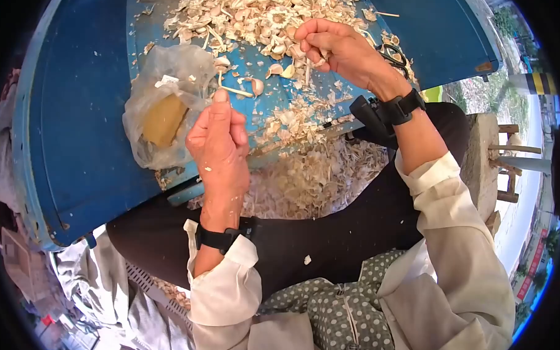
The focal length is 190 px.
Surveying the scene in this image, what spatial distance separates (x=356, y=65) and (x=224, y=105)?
6.09 inches

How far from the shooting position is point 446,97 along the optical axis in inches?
30.18

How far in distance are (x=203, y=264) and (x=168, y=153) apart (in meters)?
0.176

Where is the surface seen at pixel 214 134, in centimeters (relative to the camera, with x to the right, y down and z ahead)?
(-6.2, -3.8, 16.9)

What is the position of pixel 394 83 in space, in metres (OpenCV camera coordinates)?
(0.136, -0.109, 0.176)

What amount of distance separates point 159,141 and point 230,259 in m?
0.205

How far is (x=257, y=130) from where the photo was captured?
0.302m

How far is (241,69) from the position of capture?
289 millimetres

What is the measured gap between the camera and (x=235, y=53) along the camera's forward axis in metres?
0.285

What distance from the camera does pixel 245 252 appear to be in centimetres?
20.7

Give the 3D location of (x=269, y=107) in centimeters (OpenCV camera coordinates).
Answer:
(-1.8, -11.1, 30.0)

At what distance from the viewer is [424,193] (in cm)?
21.7

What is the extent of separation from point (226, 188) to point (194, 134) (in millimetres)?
70

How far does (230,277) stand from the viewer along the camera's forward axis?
0.198 meters

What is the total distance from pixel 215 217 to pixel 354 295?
0.192 m

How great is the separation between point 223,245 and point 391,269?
0.267 meters

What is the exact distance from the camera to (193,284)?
20.4cm

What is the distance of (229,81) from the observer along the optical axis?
29.1 centimetres
